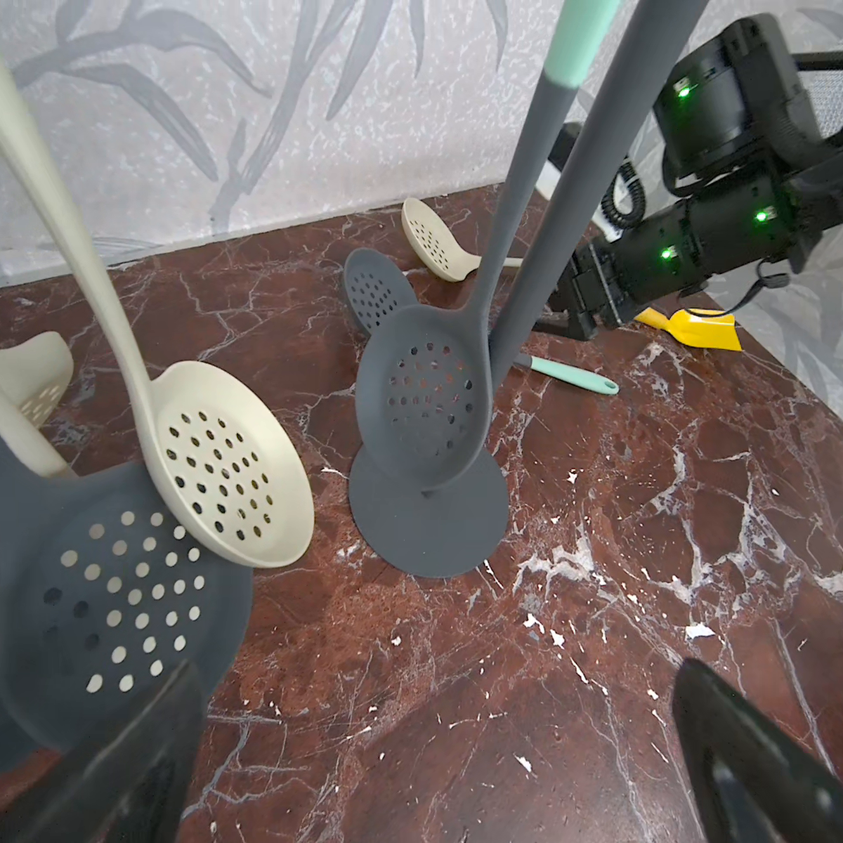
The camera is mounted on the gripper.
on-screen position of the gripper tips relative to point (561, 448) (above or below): Below
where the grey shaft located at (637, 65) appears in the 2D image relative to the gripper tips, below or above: Above
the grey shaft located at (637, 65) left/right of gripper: Right
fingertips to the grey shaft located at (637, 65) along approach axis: 5 inches
